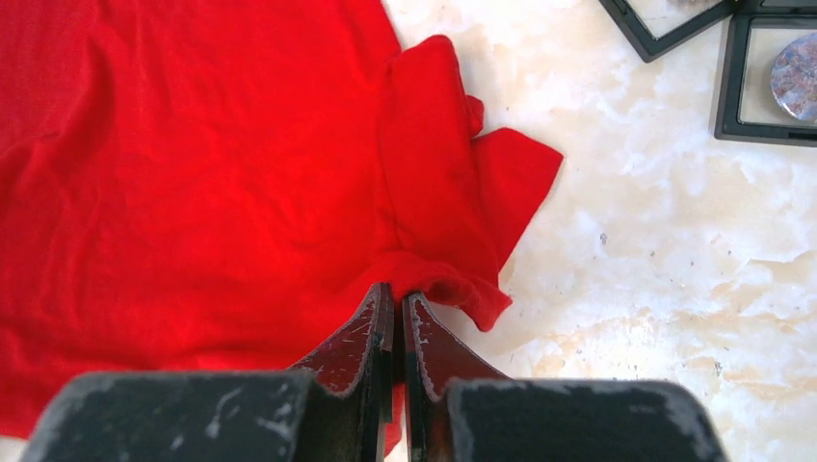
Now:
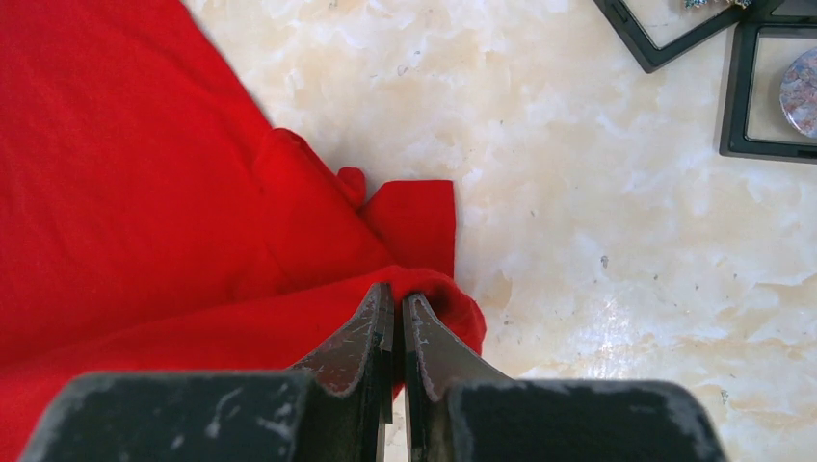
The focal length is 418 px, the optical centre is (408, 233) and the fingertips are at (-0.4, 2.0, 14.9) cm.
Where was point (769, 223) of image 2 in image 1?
[762, 203]
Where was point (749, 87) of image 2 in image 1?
[741, 74]
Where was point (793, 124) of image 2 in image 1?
[784, 107]
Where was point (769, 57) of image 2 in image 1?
[761, 45]
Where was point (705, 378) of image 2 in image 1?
[700, 350]
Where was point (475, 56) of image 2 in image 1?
[483, 48]
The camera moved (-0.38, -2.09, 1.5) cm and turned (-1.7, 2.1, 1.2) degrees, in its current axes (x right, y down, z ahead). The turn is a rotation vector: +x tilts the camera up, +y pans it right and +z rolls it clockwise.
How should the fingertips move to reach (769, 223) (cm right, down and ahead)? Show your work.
Match in image 1: (762, 203)
Lens distortion: small
Corrected for the turn = (762, 203) rotated by (1.7, -2.1, -1.2) degrees = (737, 185)
Parallax in y = 185 − 223 = -38 px
Pixels from centre = 185 − 233 = -48 px
Depth = (focal length × move down − pixels from centre × move ahead) ÷ parallax = (418 × (-2.09) − (-48) × 1.5) ÷ (-38) = (-873.62 − (-72)) ÷ (-38) = -801.62 ÷ (-38) = 21.1 cm
Right of the camera ≈ 18.5 cm
Down from the camera ≈ -0.5 cm
Offset = (right, down, depth) − fingertips = (18.5, -0.5, 21.1) − (-0.4, 2.0, 14.9) = (18.9, -2.5, 6.2) cm
Is that point where the fingertips would close? no
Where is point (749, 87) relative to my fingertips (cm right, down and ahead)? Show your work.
Match in image 1: (741, 74)
Lens distortion: small
Corrected for the turn = (741, 74) rotated by (1.7, -2.1, -1.2) degrees = (717, 58)
Parallax in x = 717 − 749 = -32 px
Pixels from centre = 717 − 408 = 309 px
Depth = (focal length × move right − pixels from centre × move ahead) ÷ parallax = (418 × (-0.38) − 309 × 1.5) ÷ (-32) = (-158.84 − 463.5) ÷ (-32) = -622.34 ÷ (-32) = 19.4 cm
Right of the camera ≈ 16.0 cm
Down from the camera ≈ -7.0 cm
Offset = (right, down, depth) − fingertips = (16.0, -7.0, 19.4) − (-0.4, 2.0, 14.9) = (16.4, -9.0, 4.5) cm
Is that point where the fingertips would close? no
